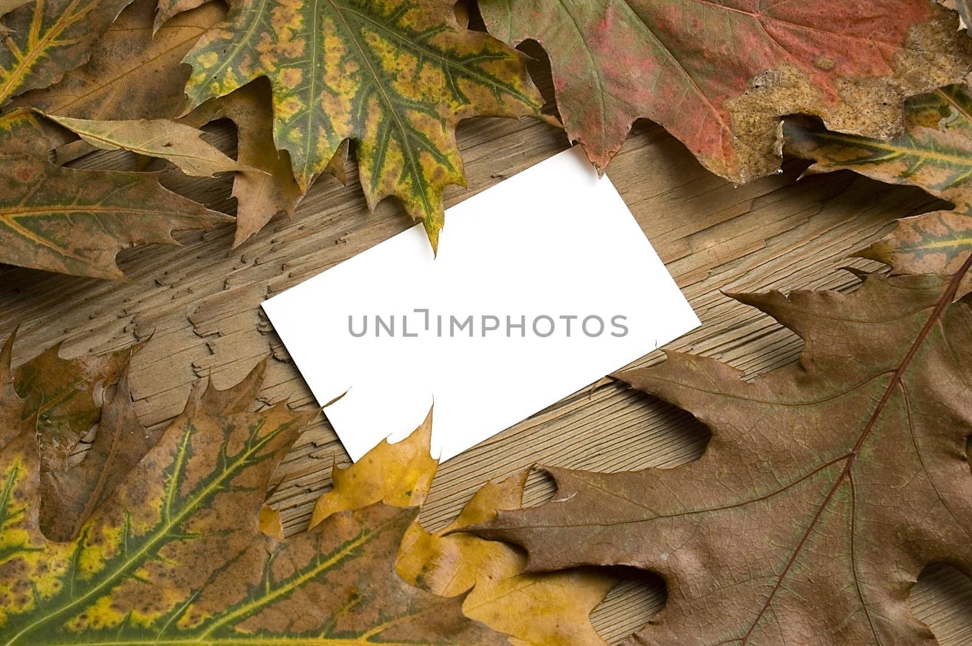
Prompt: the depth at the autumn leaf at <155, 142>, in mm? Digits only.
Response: 256

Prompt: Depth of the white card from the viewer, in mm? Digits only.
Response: 297

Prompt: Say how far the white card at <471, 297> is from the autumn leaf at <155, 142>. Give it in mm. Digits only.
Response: 88

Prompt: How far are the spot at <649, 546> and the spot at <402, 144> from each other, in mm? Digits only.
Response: 115

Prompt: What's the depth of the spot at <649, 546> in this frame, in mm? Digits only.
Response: 273

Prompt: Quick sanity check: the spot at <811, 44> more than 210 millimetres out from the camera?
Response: yes

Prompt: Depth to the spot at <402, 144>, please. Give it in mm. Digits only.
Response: 282

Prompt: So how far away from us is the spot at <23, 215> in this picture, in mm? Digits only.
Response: 262

